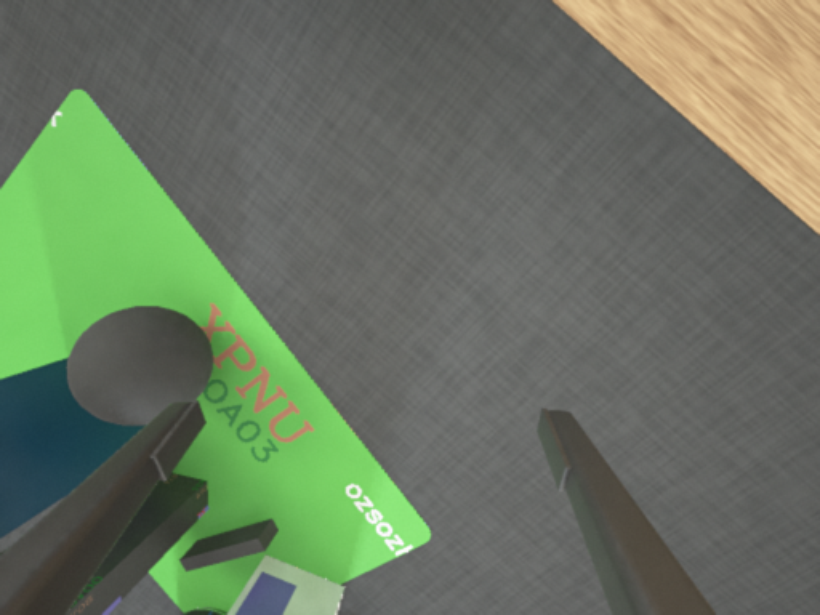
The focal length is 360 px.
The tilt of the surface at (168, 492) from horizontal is 90°.
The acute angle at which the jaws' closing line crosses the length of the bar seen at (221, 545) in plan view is 26°.
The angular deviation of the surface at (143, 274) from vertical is 90°.
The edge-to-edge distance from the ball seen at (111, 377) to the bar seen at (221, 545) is 4.0 in.
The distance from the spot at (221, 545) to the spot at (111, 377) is 6.1 in.
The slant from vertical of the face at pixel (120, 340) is 41°.
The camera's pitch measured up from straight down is 16°.
